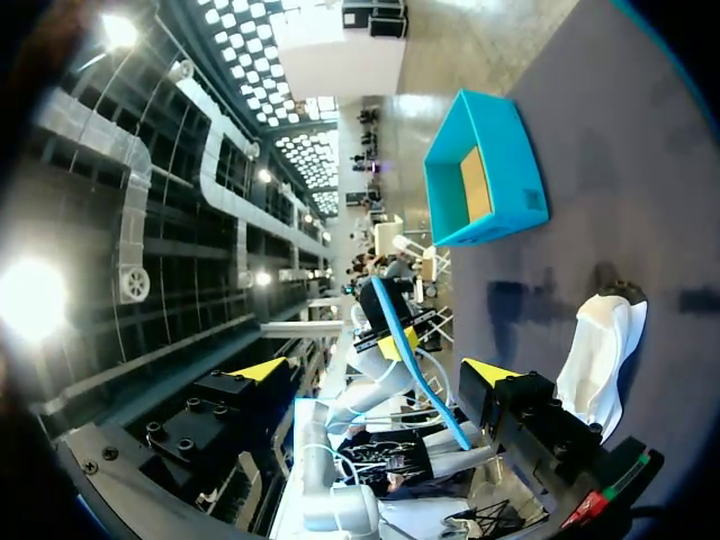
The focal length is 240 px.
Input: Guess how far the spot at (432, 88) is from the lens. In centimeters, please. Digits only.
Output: 252.8
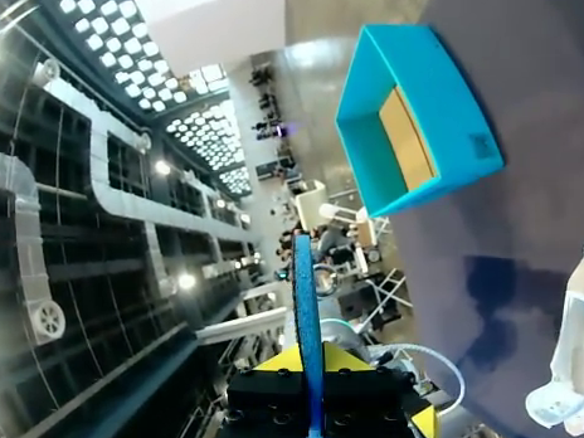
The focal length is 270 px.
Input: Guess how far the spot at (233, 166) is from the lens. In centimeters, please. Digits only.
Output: 806.4
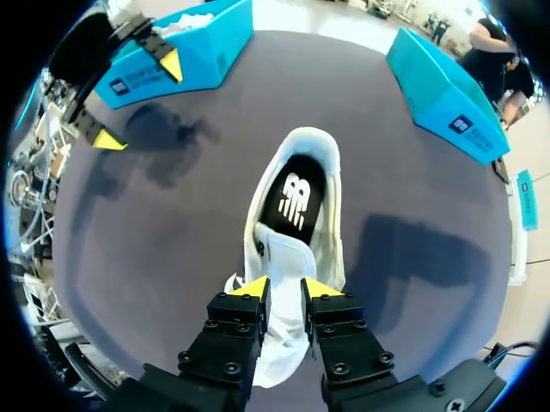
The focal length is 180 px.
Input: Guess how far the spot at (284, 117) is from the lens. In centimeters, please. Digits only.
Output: 26.2
